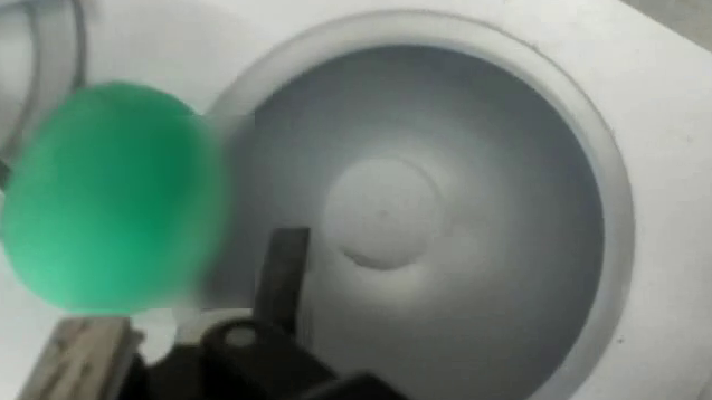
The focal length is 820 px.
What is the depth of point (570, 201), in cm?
29.4
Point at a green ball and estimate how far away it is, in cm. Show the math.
Location: (114, 200)
Endpoints: (8, 181), (224, 217)
Span in the image = √((224 − 8)² + (217 − 181)²) = 219 px
Physical span ≈ 6.0 cm
Depth = focal length × physical span / span in the image = 820 × 6.0 / 219 = 22.5 cm
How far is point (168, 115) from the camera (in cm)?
23.3
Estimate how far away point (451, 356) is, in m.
0.313
